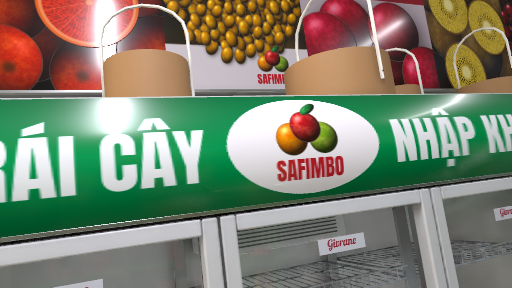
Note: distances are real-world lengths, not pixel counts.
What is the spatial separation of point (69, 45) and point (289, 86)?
0.847m

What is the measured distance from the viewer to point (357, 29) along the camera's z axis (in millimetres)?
1916

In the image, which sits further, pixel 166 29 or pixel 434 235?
pixel 166 29

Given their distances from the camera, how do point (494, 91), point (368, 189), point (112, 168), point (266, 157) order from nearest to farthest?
point (112, 168)
point (266, 157)
point (368, 189)
point (494, 91)

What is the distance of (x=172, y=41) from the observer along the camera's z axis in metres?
1.546

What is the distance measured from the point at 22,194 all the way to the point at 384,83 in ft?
3.034

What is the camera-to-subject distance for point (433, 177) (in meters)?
1.019

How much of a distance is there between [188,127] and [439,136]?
685 mm

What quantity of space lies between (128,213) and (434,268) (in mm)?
773

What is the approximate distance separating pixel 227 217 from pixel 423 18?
185.2 centimetres

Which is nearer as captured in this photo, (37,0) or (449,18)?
(37,0)

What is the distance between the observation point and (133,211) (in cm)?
72.6

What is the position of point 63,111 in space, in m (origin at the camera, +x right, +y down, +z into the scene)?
(-0.369, -0.062, 0.722)

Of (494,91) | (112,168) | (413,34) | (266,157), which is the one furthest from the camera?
(413,34)

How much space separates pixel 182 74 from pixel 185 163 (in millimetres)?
418

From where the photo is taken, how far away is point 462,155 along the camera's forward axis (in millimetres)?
1051

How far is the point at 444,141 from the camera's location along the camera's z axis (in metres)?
1.031

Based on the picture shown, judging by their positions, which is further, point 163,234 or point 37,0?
point 37,0

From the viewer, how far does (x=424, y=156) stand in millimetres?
999

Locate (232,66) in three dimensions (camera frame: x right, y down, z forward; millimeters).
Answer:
(-101, -334, 1624)

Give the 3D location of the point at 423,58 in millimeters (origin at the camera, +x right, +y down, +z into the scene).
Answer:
(911, -465, 2049)

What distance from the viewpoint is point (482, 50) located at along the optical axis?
7.342ft

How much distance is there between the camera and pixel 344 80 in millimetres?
1054
